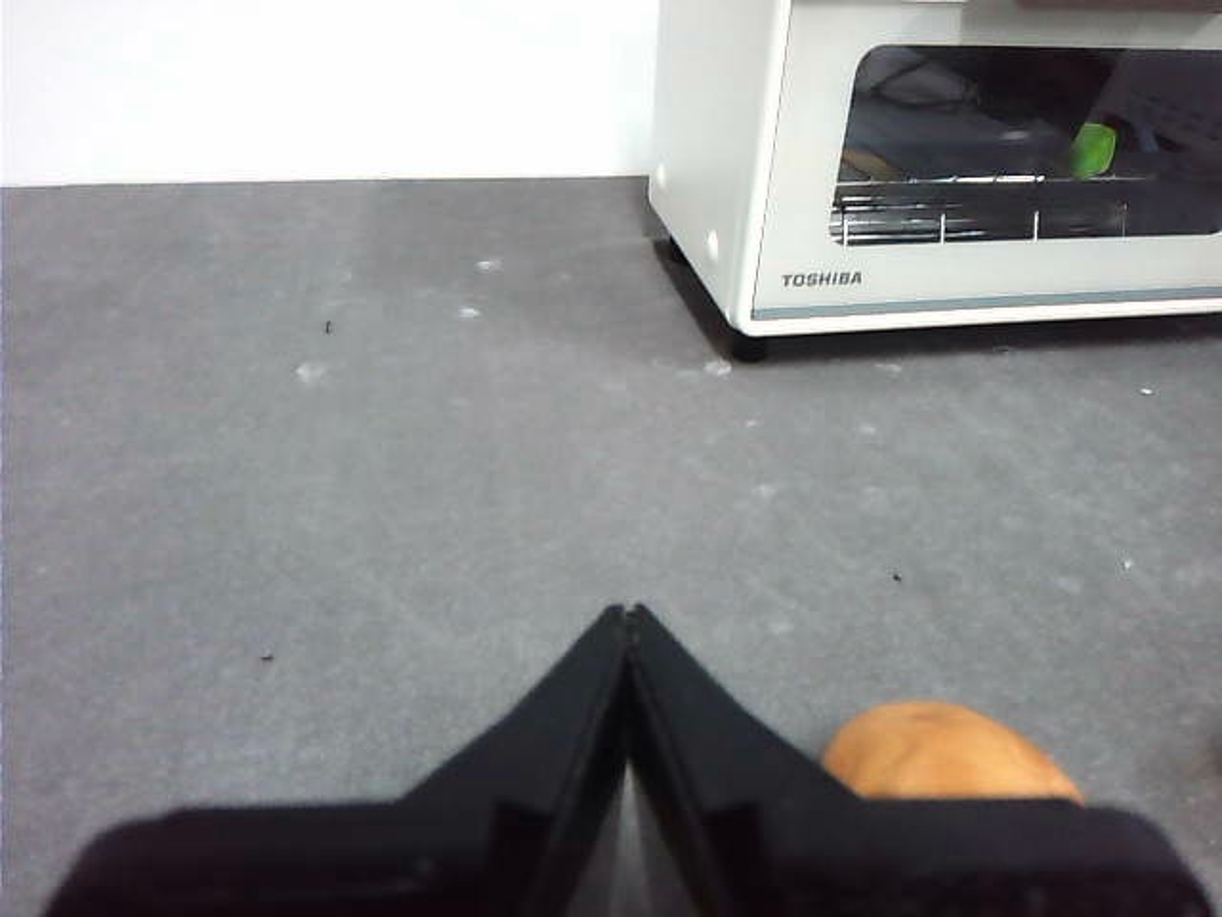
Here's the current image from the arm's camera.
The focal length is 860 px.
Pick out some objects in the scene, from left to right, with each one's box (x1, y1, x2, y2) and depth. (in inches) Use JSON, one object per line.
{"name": "white toaster oven", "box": [649, 0, 1222, 338], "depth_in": 15.4}
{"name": "orange round object", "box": [823, 701, 1085, 804], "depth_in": 7.6}

